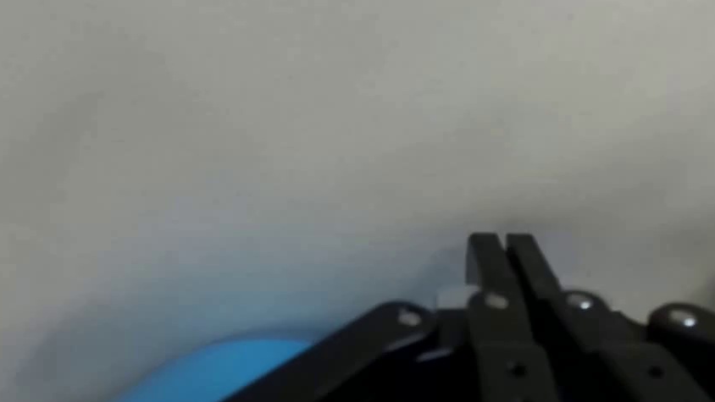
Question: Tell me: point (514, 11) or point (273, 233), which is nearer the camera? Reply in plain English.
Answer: Point (514, 11).

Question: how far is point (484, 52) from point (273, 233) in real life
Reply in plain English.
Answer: ~0.079 m

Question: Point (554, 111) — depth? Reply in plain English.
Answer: I'd estimate 0.156 m.

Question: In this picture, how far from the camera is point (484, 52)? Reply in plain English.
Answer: Point (484, 52) sits about 0.149 m away.

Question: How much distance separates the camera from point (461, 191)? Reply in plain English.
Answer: I'd say 0.170 m.

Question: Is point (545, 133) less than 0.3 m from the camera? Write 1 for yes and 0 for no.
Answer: 1

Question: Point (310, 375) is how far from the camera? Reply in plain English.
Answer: Point (310, 375) sits about 0.102 m away.

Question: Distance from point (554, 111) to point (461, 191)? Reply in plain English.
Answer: 0.033 m

